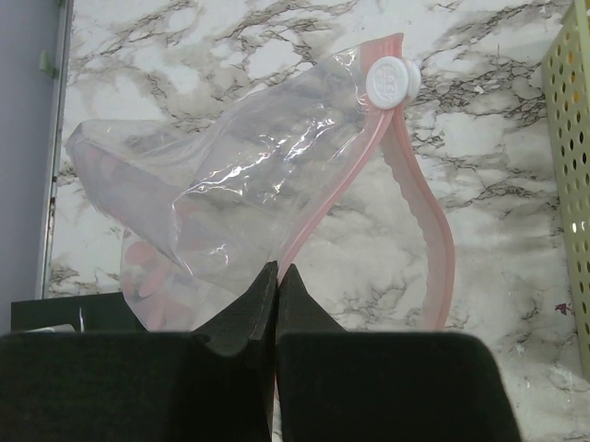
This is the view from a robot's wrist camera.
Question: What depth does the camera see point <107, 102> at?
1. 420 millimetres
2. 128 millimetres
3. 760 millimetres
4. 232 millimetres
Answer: 1

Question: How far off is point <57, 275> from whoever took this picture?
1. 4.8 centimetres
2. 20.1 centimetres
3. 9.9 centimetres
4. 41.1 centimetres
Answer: 4

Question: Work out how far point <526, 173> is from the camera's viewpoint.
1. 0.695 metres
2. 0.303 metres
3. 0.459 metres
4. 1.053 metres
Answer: 2

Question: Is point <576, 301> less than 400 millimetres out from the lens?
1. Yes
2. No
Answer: 1

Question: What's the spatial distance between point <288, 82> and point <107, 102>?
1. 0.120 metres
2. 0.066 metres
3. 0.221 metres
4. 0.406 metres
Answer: 3

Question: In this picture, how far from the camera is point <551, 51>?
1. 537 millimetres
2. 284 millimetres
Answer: 2

